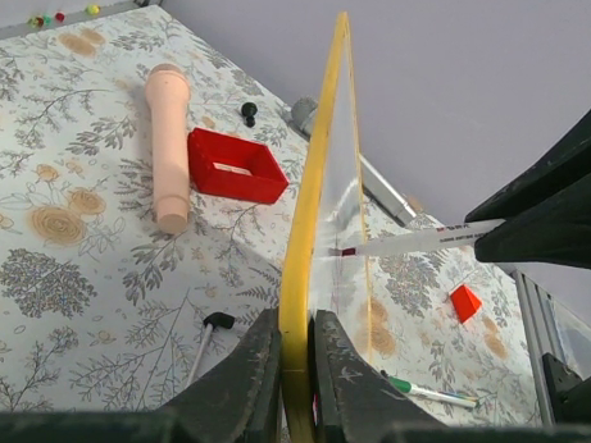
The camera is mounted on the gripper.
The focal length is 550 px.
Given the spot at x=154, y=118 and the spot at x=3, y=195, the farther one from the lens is the spot at x=154, y=118.
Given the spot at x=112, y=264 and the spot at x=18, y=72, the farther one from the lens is the spot at x=18, y=72.
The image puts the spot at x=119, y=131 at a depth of 55 cm.
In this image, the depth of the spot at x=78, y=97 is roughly 55 cm.
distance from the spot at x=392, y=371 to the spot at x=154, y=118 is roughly 34 cm
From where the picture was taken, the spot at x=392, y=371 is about 52 cm away.
